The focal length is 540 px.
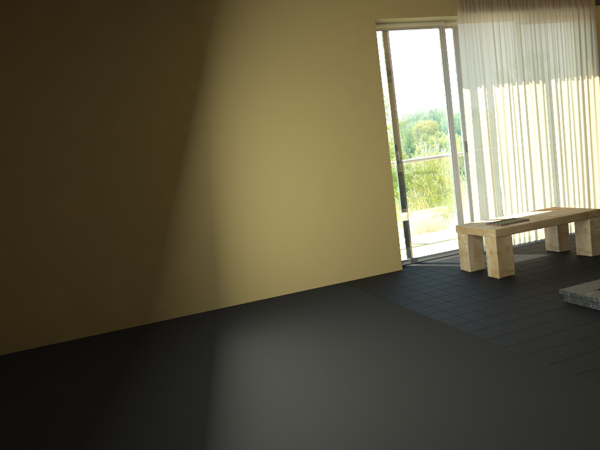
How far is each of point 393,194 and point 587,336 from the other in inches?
93.8

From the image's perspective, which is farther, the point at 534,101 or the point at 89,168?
the point at 534,101

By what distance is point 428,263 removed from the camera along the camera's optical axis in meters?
5.26

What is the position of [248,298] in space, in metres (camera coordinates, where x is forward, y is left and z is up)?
(4.63, 0.44, -0.63)

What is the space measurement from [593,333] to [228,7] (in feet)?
11.6

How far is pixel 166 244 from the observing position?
4362mm

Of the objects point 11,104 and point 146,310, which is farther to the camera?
point 146,310

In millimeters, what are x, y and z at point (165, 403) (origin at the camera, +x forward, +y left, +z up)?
(2769, 686, -910)

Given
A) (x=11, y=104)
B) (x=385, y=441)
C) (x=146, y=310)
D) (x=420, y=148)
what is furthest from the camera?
(x=420, y=148)

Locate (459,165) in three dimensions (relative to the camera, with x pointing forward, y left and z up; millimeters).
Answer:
(5510, -1627, 609)

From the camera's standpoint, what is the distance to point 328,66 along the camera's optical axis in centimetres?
474

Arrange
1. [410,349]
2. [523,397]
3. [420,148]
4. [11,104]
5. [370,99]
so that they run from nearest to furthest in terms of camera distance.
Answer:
[523,397], [410,349], [11,104], [370,99], [420,148]

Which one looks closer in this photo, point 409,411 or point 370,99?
point 409,411

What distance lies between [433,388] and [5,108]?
11.4 ft

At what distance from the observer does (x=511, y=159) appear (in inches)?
214

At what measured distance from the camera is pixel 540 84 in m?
5.51

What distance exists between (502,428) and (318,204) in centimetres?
291

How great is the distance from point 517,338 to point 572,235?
3.20 metres

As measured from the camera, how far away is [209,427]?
8.03 feet

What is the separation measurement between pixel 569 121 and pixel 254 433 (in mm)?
4902

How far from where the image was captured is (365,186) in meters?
4.94

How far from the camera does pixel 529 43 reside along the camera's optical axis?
543 centimetres

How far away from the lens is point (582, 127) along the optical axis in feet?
18.7
